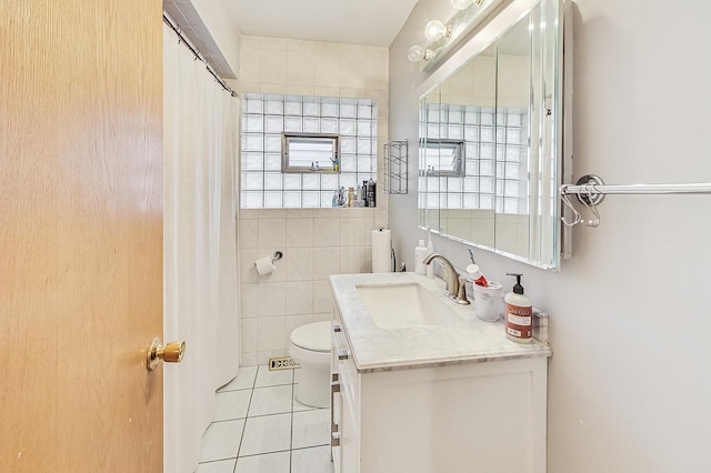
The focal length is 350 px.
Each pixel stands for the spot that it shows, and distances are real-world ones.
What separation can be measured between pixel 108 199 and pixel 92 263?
108 millimetres

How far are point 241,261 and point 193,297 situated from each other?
872 millimetres

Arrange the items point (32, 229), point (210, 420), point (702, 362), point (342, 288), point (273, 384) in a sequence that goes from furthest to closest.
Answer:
point (273, 384), point (210, 420), point (342, 288), point (702, 362), point (32, 229)

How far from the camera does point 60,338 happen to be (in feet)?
1.48

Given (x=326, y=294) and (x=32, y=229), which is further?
(x=326, y=294)

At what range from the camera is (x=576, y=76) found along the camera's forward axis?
2.88 feet

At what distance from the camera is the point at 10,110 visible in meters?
0.37

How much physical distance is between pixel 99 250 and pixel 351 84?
2.37 m

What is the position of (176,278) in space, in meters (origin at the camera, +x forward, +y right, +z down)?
(1.46, -0.75, 0.17)

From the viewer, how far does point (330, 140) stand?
2.75 meters

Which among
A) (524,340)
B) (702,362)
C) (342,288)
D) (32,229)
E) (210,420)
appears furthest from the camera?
(210,420)

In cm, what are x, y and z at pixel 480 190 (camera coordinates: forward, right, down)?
(138, 50, -18)

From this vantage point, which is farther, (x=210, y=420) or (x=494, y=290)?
(x=210, y=420)

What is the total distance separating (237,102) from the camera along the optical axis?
93.2 inches

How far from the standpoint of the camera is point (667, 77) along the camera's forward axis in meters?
0.67

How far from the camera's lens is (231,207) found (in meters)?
2.36

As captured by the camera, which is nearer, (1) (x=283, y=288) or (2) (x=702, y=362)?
(2) (x=702, y=362)

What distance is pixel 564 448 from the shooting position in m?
0.92

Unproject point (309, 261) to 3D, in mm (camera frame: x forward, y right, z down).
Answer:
(2650, -351, 190)

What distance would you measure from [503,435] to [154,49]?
1.29 metres

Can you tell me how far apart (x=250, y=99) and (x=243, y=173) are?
55 centimetres

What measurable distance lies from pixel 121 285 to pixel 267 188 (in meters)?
2.15

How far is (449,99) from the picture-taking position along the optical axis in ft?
5.27
